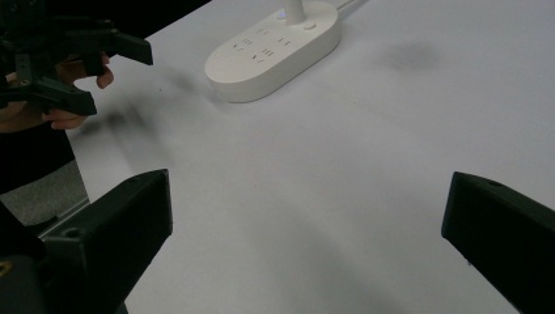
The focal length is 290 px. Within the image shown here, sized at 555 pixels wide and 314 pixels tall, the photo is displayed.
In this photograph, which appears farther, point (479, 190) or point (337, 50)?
point (337, 50)

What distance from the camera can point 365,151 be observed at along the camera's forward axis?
9.53 inches

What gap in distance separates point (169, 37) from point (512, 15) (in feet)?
1.57

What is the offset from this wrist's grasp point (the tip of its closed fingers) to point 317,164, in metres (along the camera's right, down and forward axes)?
(0.026, 0.000, 0.135)

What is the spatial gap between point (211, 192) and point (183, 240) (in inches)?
1.82

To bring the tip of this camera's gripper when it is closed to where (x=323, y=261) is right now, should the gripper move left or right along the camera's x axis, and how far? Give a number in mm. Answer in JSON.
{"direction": "right", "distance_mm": 23}

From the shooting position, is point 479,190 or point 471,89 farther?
point 471,89

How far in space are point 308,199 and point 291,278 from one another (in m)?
0.06

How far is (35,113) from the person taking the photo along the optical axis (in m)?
0.32

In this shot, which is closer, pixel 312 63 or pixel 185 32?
pixel 312 63

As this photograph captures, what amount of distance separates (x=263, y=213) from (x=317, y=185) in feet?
0.16

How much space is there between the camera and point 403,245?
7.41 inches

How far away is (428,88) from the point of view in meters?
0.27

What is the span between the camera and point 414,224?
0.20 m

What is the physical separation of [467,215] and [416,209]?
0.13m

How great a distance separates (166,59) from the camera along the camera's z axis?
0.44 metres

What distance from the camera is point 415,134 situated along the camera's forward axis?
240 mm

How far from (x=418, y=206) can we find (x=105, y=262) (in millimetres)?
197

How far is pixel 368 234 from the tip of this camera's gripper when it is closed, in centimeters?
11.3

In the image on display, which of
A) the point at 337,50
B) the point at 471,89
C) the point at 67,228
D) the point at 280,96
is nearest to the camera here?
the point at 67,228

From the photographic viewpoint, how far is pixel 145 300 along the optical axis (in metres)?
0.21

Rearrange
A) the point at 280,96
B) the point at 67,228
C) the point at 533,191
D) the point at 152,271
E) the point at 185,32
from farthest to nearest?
the point at 185,32
the point at 280,96
the point at 152,271
the point at 533,191
the point at 67,228

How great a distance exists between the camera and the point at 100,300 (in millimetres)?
61

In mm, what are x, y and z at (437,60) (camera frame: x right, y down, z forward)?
(163, -98, 287)

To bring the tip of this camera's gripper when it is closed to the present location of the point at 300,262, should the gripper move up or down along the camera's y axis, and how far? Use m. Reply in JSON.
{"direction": "down", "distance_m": 0.068}

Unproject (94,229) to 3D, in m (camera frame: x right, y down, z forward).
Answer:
(-0.039, 0.016, 0.061)

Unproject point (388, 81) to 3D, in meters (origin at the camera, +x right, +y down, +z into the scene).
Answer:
(0.112, -0.076, 0.287)
